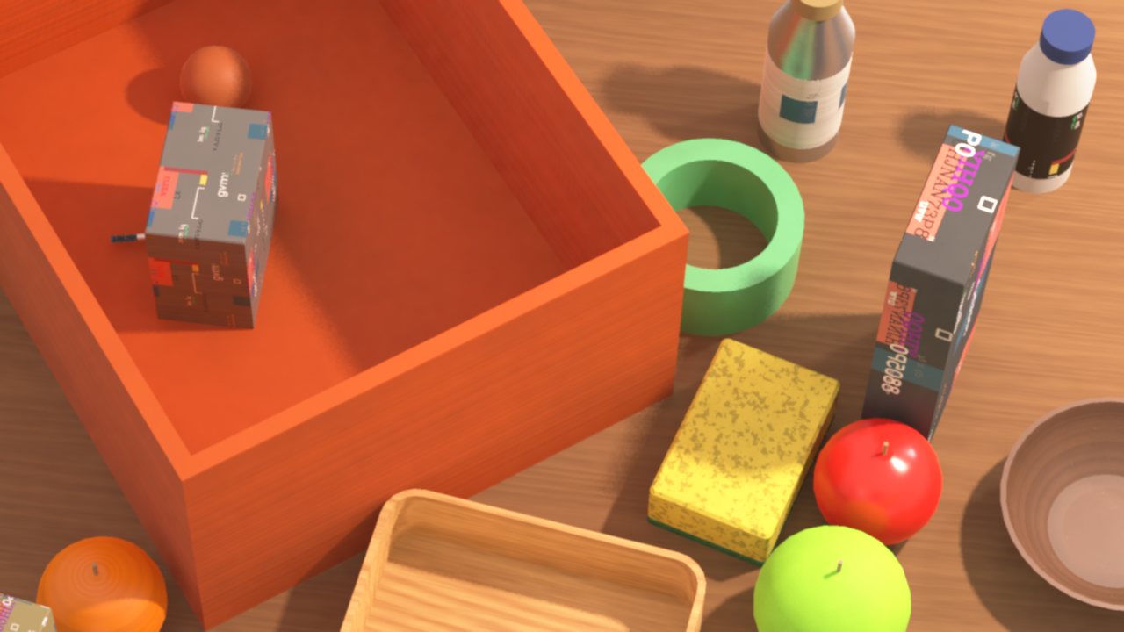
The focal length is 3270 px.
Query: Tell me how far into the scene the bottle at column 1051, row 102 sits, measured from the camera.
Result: 1.87 metres or so.
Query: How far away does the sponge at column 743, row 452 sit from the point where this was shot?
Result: 1.81 metres.
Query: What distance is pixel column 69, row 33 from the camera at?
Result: Its depth is about 1.98 metres.
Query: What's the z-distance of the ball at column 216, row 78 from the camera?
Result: 1.93 metres or so.
